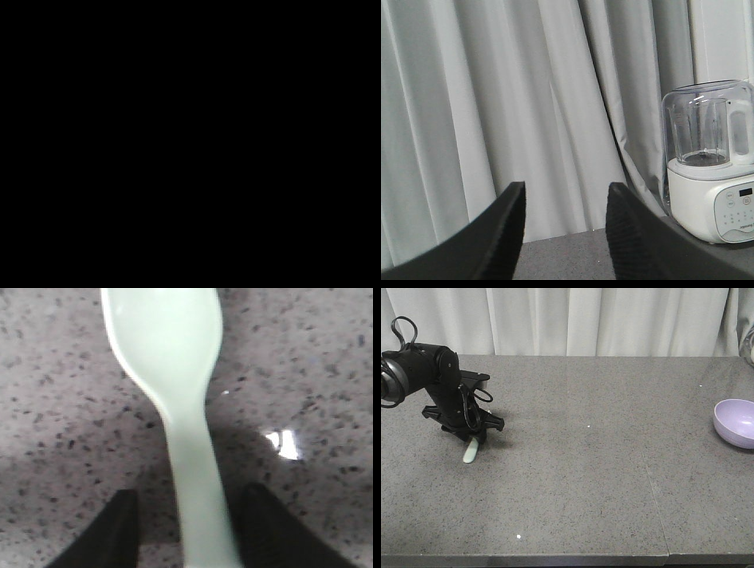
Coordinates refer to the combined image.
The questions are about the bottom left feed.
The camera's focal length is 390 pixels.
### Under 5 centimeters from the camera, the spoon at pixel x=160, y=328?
no

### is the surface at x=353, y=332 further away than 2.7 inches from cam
yes

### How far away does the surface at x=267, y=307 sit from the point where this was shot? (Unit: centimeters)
~11.4 centimeters

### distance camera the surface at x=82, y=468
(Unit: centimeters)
~12.4 centimeters

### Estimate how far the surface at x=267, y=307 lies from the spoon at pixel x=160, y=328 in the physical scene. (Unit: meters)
~0.032 meters

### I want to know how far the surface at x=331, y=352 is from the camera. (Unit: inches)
~4.6 inches

